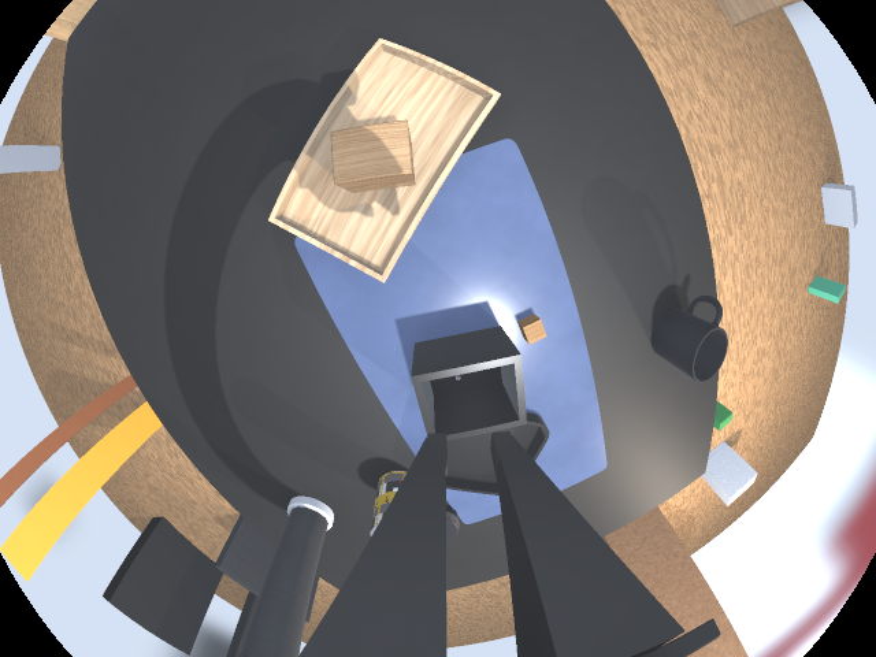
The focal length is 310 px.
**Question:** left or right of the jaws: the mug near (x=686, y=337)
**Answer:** right

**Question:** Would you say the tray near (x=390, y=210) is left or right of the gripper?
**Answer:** left

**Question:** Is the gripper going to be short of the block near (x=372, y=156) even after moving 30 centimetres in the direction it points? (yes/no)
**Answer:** no

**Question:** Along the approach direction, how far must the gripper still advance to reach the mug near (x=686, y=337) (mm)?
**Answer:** about 198 millimetres

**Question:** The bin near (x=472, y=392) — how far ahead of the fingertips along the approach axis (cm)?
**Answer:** about 24.3 centimetres

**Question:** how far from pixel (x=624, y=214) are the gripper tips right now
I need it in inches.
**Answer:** about 14.4 inches

